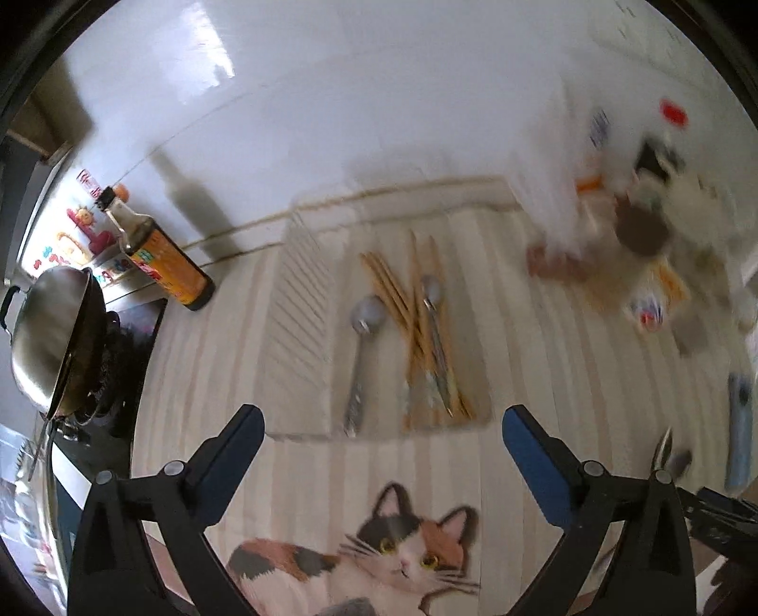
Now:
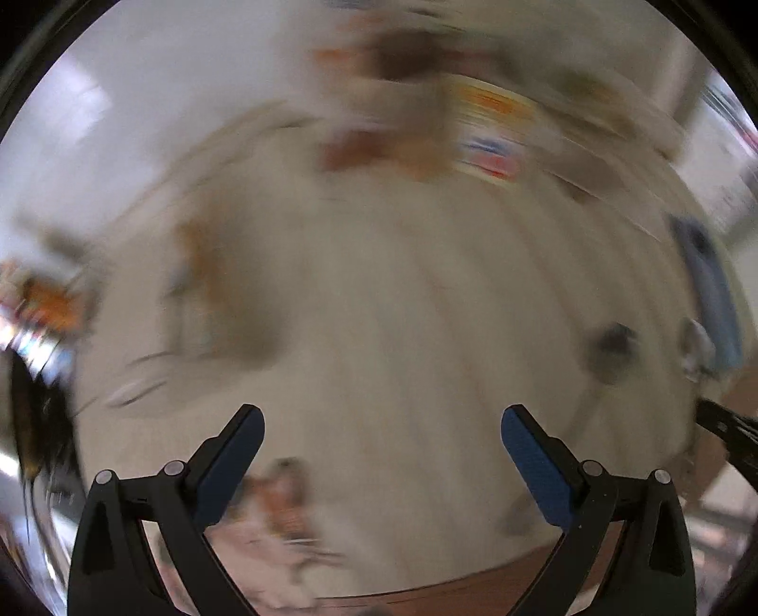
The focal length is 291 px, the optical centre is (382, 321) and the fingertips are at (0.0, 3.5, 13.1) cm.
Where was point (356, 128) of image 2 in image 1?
[568, 252]
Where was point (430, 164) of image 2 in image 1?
[610, 304]
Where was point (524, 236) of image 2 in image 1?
[650, 375]
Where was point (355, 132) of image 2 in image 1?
[566, 254]
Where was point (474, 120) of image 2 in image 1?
[652, 286]
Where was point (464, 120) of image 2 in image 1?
[645, 283]
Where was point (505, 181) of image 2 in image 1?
[649, 331]
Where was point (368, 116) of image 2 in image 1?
[583, 249]
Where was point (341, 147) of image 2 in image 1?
[549, 259]
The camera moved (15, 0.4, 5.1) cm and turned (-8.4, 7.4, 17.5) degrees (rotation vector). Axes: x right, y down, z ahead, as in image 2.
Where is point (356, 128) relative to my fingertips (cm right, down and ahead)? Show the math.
Same point in image 1: (568, 252)
Lens distortion: too large to triangulate
Estimated depth ≈ 21.0 cm
Right of the camera ≈ -2.3 cm
Down from the camera ≈ -16.6 cm
Offset = (right, down, depth) − fingertips = (-2.3, -16.6, 21.0) − (0.0, 3.5, 13.1) = (-2.3, -20.1, 7.9) cm
Between the fingers? no
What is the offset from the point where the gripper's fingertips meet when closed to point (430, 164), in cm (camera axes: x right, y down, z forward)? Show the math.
Same point in image 1: (610, 304)
Lens distortion: too large to triangulate
Estimated depth ≈ 20.7 cm
Right of the camera ≈ 3.9 cm
Down from the camera ≈ -12.6 cm
Offset = (right, down, depth) − fingertips = (3.9, -12.6, 20.7) − (0.0, 3.5, 13.1) = (3.9, -16.1, 7.6) cm
Between the fingers? no
